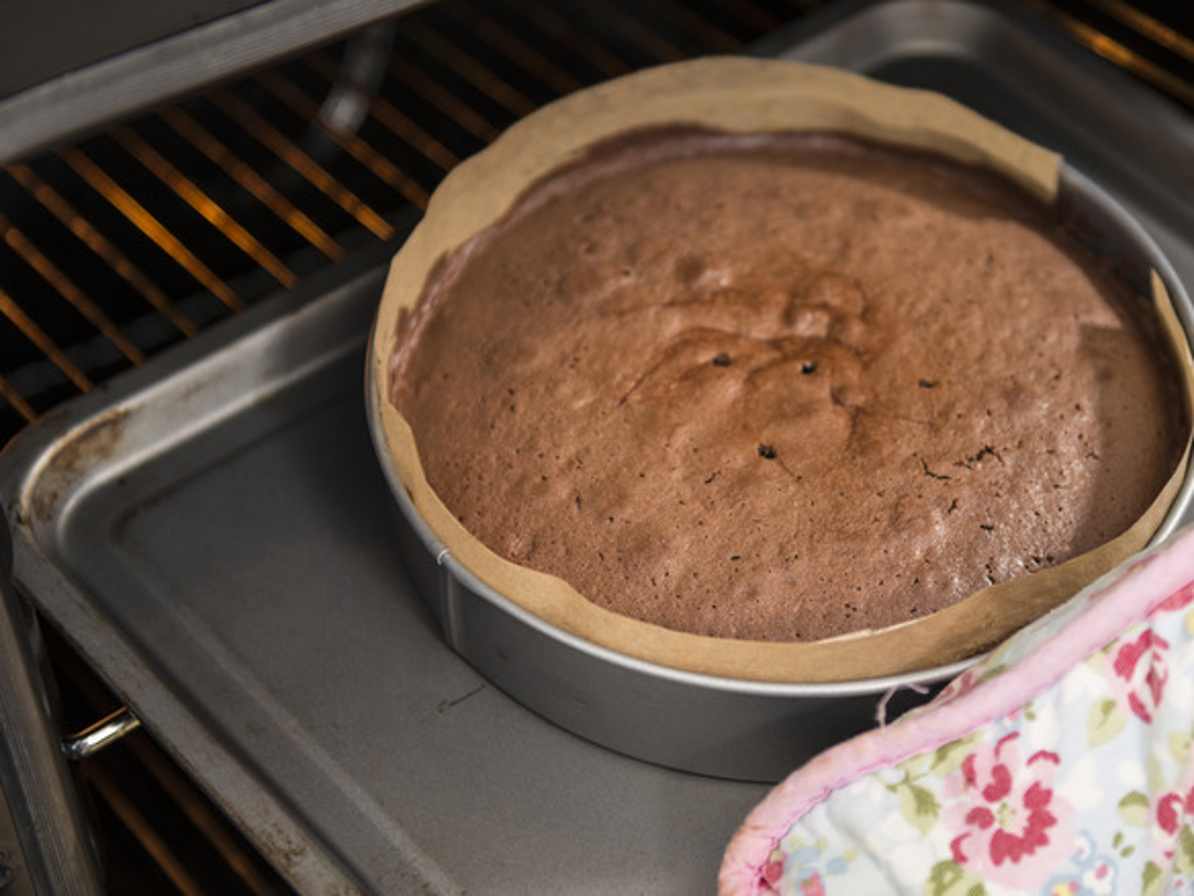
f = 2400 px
**Question:** I need to know if the round cake pan located at <735, 704> is closer than 37 cm to the camera.
**Answer:** no

**Question:** Find the distance between the brown parchment paper located at <737, 113> and the camera. Measure in cm.
**Answer:** 80.9 cm

**Question:** Can you tell me whether the surface at <111, 197> or the chocolate cake located at <782, 387> is closer to the camera?
**Answer:** the chocolate cake located at <782, 387>

